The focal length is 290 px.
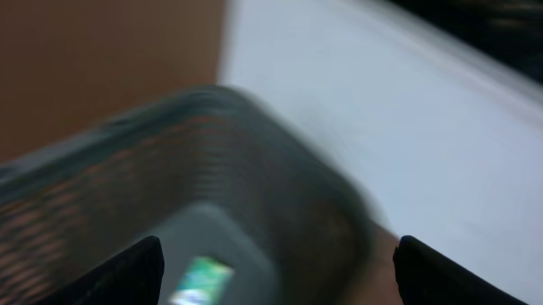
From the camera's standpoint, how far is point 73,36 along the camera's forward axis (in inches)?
16.37

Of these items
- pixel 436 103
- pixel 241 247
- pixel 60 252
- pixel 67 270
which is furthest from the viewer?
pixel 241 247

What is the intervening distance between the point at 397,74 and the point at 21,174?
507 mm

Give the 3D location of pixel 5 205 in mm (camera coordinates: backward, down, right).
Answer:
(-277, 50, -252)

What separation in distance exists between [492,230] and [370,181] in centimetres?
22.0

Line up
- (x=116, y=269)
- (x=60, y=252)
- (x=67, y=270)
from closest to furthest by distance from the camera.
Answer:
(x=116, y=269) < (x=60, y=252) < (x=67, y=270)

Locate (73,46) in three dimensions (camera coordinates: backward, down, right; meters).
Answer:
(-0.424, -0.154, -0.289)

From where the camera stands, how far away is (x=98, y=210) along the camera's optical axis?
1.216 ft

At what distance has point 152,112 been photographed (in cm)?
34.9

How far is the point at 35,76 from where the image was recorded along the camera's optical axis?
409 millimetres

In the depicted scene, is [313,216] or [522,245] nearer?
[313,216]

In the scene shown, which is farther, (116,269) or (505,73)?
(505,73)

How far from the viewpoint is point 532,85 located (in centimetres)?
38.2

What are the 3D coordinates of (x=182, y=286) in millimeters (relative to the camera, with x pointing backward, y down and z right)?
(-454, 209, -138)

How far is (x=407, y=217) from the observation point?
1.929 feet

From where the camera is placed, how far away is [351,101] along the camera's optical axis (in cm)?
55.0

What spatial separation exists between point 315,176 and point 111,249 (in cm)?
32.6

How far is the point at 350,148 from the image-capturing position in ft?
1.98

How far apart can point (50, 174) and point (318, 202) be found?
298 mm

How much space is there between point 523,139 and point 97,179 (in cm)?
56.8

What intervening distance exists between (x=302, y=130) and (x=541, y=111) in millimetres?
406

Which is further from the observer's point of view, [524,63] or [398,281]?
[524,63]

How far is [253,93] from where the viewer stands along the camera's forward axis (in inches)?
27.83
